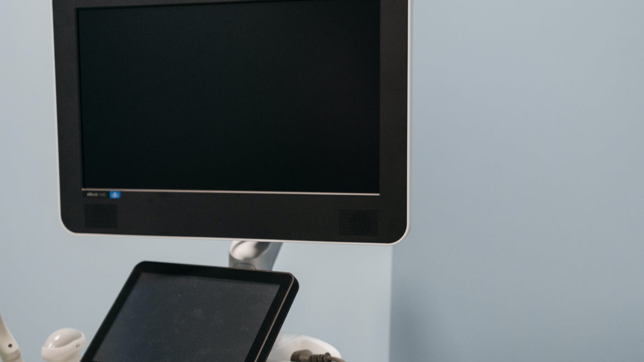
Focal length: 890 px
From the camera, how far is the ultrasound machine monitor? Roughly is fine.
Answer: 1.5 meters
